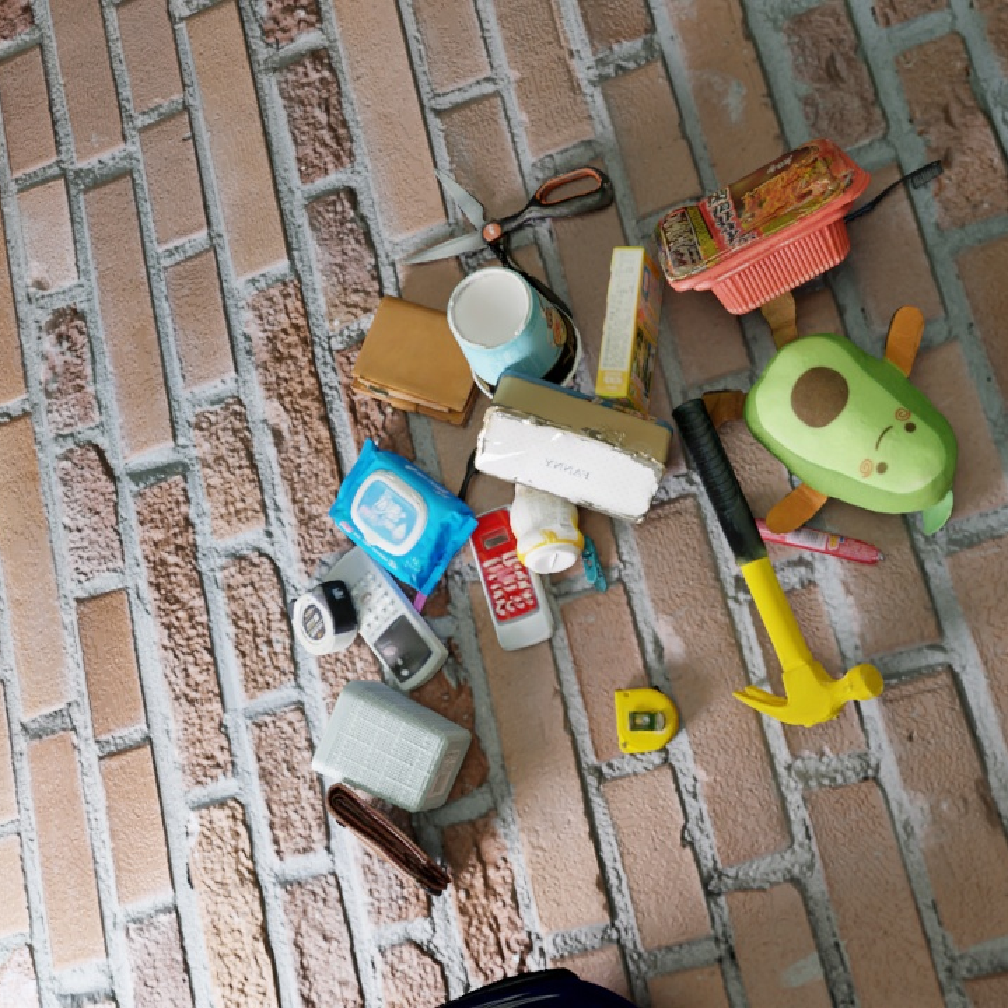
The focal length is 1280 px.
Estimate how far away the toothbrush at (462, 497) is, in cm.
125.3
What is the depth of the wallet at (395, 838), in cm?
117.5
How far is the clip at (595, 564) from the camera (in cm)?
119.7
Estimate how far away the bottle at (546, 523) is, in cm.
119.8
